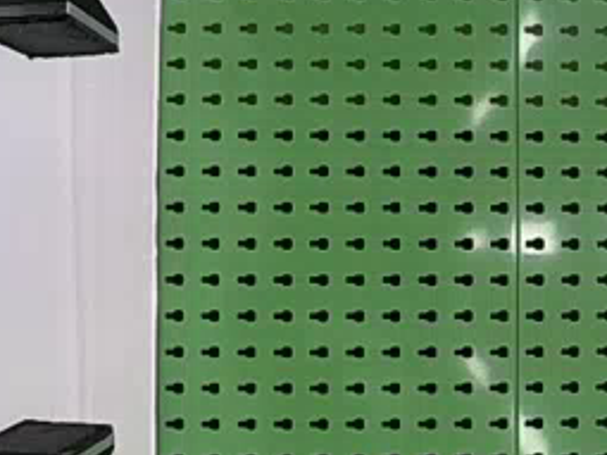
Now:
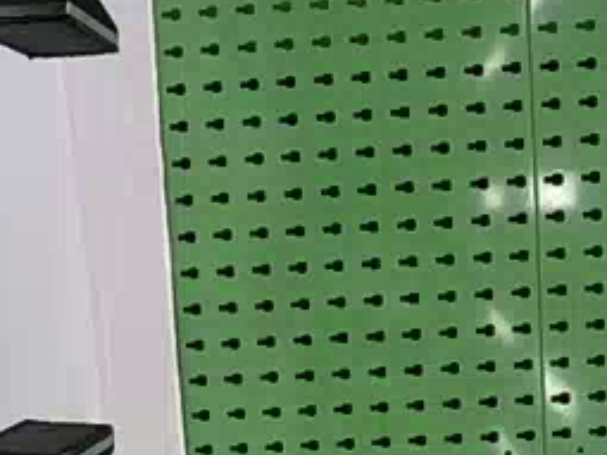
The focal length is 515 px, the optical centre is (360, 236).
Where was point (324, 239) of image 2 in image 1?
[311, 252]
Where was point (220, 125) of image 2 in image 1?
[216, 138]
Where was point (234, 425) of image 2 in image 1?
[207, 435]
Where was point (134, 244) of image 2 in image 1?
[123, 248]
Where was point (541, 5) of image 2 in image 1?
[529, 44]
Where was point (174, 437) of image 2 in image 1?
[147, 445]
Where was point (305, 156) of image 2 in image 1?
[298, 170]
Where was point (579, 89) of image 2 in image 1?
[562, 124]
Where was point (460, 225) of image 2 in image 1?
[443, 247]
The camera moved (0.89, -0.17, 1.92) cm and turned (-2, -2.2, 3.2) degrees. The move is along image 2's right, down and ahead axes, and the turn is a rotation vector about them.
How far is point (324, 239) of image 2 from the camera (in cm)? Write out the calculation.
Same point in image 1: (311, 252)
Lens distortion: small
Without the rotation = (311, 252) rotated by (2, 2.2, -3.2) degrees = (331, 236)
Shift in x = 331 - 324 = 7 px, too small to triangulate
Depth by eye ≈ 69.9 cm
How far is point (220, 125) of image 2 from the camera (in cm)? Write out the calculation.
Same point in image 1: (216, 138)
Lens distortion: small
Without the rotation = (216, 138) rotated by (2, 2.2, -3.2) degrees = (230, 128)
Shift in x = 230 - 220 = 10 px
Pixels from centre = 230 - 360 = -130 px
Depth = (focal length × move right - pixels from centre × move ahead) / shift = (515 × 0.89 - (-130) × 1.92) / 10 = (458.35 - (-249.6)) / 10 = 707.95 / 10 = 70.8 cm
